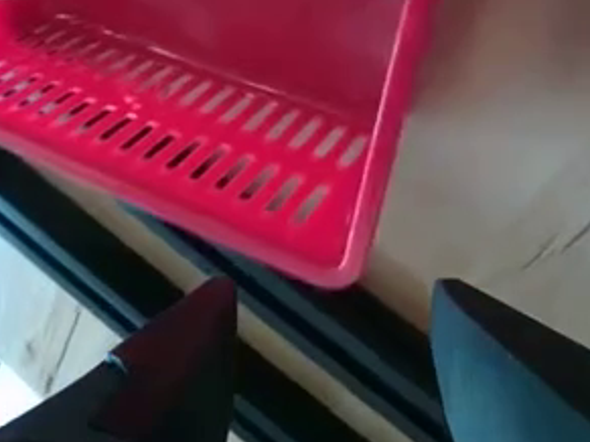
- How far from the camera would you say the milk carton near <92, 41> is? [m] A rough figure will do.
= No milk carton in view
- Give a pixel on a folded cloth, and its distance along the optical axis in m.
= Folded cloth not visible
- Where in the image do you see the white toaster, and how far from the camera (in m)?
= Not in frame
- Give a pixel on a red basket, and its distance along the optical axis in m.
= <149, 19>, 0.19 m
